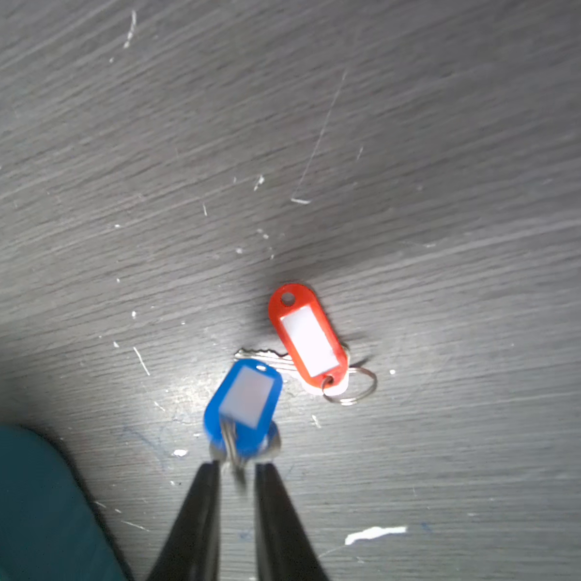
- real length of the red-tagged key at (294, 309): 4.8cm.
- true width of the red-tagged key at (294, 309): 2.1cm.
